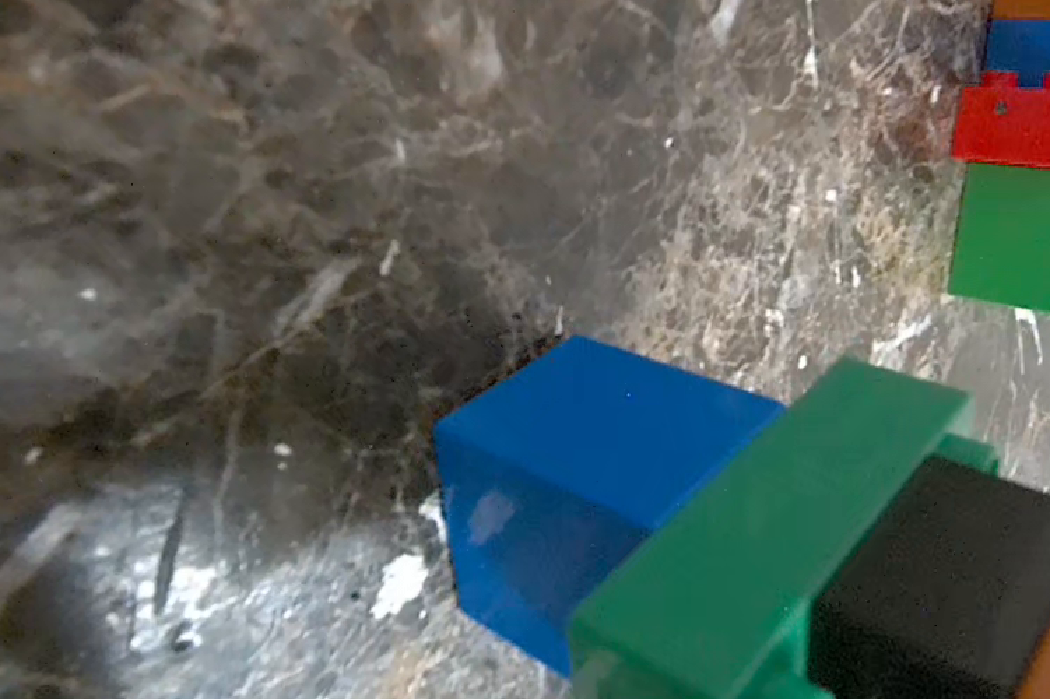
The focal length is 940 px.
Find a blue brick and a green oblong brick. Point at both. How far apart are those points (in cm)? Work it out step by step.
Blue brick: at (578, 453), depth ≈ 12.3 cm
Green oblong brick: at (689, 633), depth ≈ 9.3 cm
Offset across the image ≈ 1.6 cm
Depth offset = 12.3 - 9.3 = 3.0 cm
Straight-line distance = sqrt(offset across the image^2 + depth offset^2) = sqrt(1.6^2 + 3.0^2) = 3.4 cm
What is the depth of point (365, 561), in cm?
12.9
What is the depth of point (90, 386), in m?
0.096
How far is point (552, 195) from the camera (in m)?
0.144
